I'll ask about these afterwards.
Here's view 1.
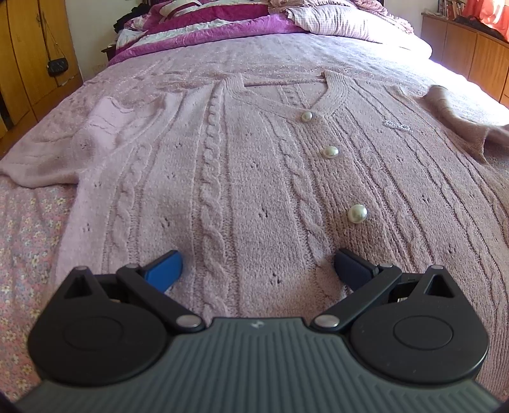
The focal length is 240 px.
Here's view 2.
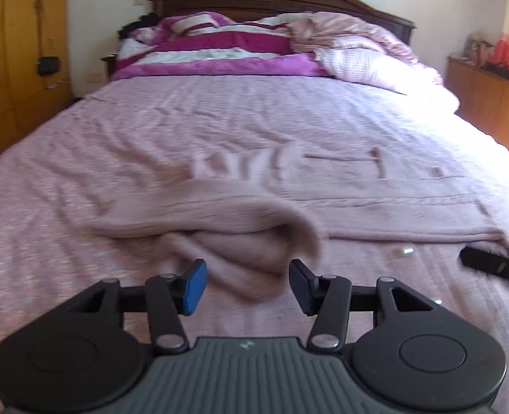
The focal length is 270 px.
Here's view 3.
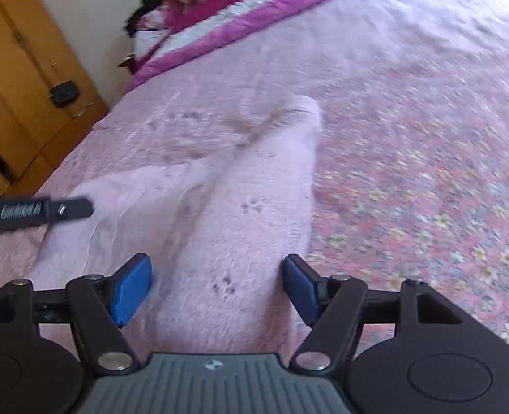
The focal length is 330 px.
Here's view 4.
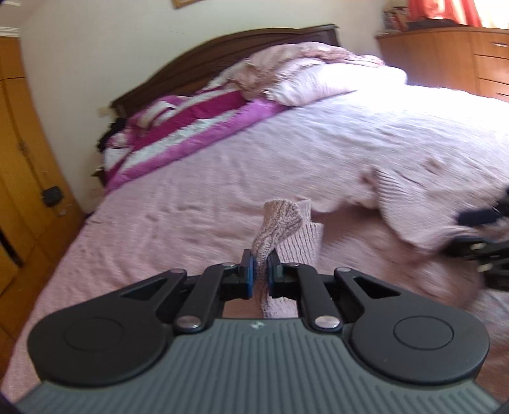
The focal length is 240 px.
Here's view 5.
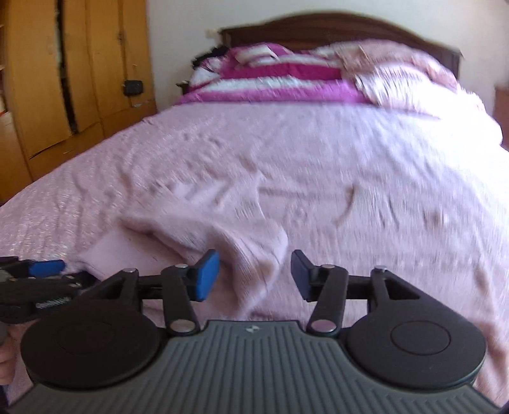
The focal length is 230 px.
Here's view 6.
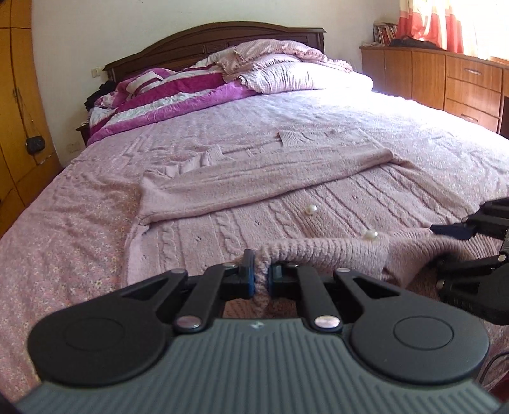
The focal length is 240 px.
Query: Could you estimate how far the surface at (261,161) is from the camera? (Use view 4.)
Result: 24.5 inches.
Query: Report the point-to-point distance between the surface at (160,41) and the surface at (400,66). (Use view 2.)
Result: 61.4 inches.
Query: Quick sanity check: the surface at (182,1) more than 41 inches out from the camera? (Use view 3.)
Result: Yes.
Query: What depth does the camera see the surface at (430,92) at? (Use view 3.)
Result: 11.2 inches.
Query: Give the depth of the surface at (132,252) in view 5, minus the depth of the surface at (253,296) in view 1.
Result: 3.3 inches.
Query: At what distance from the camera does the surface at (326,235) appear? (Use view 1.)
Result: 6.0 inches.
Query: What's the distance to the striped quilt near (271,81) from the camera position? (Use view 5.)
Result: 53.7 inches.
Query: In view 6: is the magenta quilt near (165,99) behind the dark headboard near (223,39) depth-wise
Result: No.
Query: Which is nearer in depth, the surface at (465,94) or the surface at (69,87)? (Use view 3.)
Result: The surface at (465,94).
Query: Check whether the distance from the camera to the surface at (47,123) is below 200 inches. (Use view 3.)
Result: Yes.
